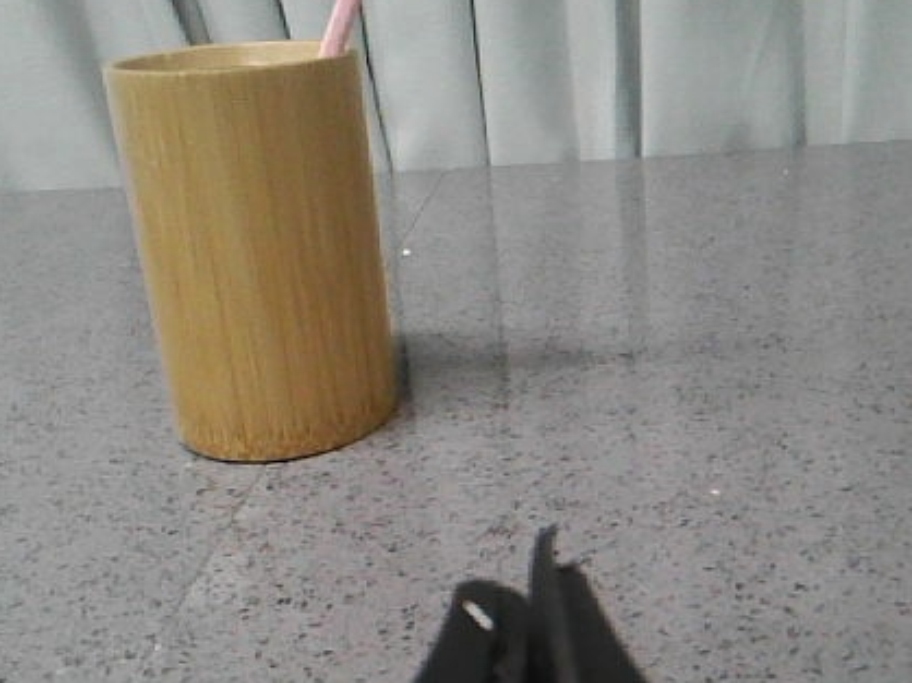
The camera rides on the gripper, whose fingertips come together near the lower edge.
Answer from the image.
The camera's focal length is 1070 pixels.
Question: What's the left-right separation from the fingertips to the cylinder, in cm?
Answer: left: 8.2

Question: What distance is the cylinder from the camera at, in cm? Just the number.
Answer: 33.9

